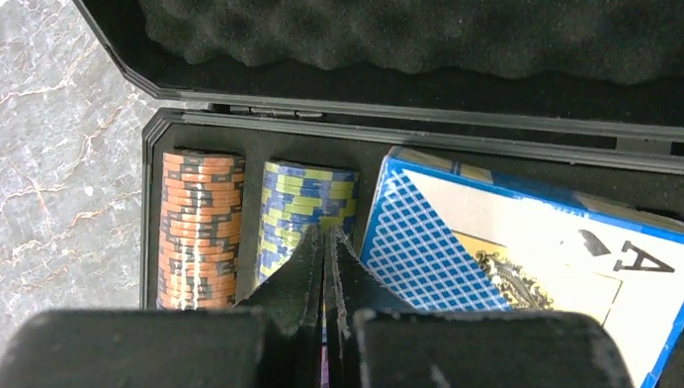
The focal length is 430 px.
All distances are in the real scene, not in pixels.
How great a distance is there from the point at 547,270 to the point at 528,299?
0.01 meters

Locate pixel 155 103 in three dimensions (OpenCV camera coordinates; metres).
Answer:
(-0.115, -0.056, 0.258)

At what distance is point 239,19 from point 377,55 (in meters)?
0.06

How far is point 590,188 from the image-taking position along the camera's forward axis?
134mm

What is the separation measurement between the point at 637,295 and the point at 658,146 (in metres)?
0.04

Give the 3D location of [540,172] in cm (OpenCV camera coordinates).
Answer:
(6.4, -0.7, 13.9)

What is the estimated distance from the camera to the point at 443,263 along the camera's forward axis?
13.5 cm

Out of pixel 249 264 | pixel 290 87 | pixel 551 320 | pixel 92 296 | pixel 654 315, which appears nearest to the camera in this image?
pixel 551 320

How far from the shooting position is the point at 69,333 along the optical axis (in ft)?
0.11

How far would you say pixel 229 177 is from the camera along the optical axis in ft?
0.58

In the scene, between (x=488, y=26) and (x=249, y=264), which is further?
(x=249, y=264)

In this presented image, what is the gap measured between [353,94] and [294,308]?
0.10m

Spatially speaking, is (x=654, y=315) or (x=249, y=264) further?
(x=249, y=264)

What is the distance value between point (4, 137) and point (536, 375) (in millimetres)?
400

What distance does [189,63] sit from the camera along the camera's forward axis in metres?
0.18

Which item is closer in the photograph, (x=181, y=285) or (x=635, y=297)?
(x=635, y=297)

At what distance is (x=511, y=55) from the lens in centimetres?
13.5

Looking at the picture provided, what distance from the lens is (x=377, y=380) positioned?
3.2 cm

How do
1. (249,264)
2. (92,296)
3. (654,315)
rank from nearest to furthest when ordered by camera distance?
1. (654,315)
2. (249,264)
3. (92,296)

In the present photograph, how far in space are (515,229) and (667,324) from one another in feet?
0.16

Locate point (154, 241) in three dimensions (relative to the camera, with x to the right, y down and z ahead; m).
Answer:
(-0.088, 0.022, 0.198)

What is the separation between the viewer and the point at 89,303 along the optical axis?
303 mm

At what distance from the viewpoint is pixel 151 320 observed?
0.110 ft
